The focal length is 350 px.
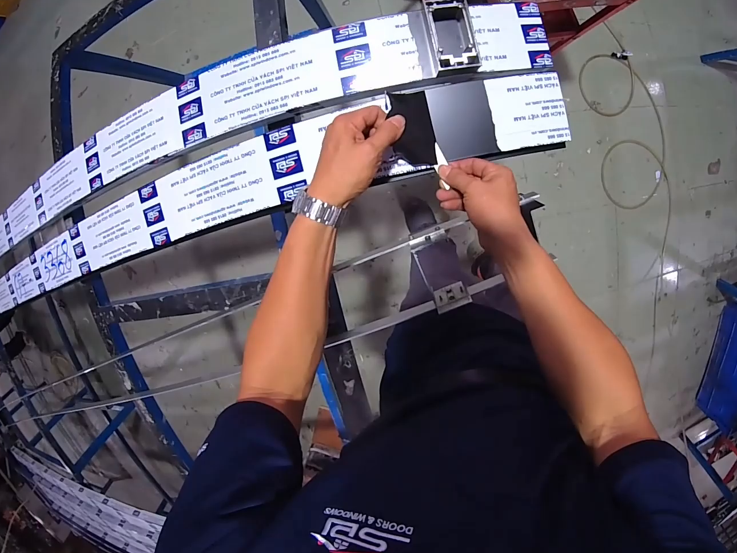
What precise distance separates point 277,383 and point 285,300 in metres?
0.09

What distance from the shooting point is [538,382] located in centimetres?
35.8

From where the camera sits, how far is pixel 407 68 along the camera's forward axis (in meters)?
0.38

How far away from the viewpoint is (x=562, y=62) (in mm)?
1001

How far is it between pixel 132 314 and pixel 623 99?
177.3cm

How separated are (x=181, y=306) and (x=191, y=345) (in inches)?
48.18

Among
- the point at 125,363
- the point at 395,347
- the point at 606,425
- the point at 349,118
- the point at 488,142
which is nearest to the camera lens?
the point at 606,425

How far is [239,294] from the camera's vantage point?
569mm

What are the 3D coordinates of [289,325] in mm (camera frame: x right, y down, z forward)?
(-83, 51, 357)

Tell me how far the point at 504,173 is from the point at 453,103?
0.11m

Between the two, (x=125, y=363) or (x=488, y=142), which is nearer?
(x=488, y=142)

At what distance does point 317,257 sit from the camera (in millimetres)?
358

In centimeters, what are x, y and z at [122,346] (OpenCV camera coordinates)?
(-60.1, 17.6, 68.4)

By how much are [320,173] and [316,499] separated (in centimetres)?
29.9

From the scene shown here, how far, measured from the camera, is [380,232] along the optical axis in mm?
1317

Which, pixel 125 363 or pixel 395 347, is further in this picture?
pixel 125 363

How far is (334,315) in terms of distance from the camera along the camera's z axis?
59.6 cm

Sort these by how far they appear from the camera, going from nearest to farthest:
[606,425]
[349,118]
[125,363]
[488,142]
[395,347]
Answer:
[606,425]
[349,118]
[488,142]
[395,347]
[125,363]

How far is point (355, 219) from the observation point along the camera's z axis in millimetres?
1337

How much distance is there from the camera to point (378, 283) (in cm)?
137.7

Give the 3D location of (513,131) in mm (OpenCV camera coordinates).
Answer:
(182, -185, 393)

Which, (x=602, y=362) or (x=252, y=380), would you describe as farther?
(x=252, y=380)

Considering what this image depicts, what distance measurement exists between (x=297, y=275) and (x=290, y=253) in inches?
0.90
